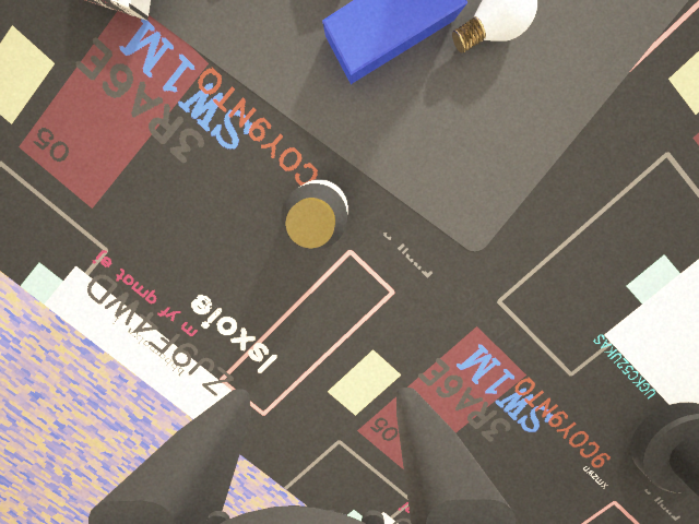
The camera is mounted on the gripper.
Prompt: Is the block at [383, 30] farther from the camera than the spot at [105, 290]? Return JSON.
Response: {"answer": false}

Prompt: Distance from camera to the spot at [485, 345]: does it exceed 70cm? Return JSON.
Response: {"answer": false}

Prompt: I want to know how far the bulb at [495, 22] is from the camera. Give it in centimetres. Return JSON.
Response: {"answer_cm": 26.6}

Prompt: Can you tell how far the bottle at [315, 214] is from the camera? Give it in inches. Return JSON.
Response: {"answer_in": 9.4}

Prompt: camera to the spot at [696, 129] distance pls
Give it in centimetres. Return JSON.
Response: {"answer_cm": 31.3}

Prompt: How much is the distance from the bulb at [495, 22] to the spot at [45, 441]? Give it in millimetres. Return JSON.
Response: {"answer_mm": 1870}

